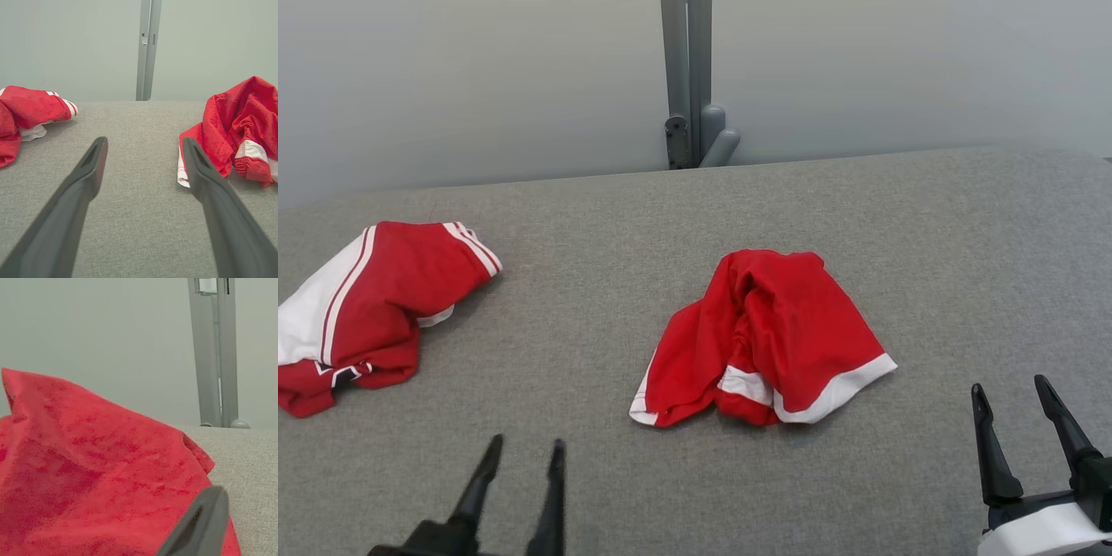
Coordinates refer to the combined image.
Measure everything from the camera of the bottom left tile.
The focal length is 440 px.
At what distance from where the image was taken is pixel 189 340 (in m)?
0.752

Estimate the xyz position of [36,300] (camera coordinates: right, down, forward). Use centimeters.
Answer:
(-15.3, -18.4, 81.6)

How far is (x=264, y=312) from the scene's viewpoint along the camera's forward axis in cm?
69.5

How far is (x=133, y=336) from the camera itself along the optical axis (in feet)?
2.569

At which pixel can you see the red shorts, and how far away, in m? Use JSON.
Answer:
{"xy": [85, 483], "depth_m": 0.250}

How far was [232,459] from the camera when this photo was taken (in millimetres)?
402

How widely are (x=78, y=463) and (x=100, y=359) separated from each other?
584 mm

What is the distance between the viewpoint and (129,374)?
812 mm

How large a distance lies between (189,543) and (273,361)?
672 millimetres

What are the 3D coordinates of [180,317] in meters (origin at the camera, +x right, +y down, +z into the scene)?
(0.066, -0.161, 0.743)

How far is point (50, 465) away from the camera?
24.3cm

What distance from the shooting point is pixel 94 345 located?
812 mm

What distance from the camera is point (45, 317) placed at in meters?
0.823
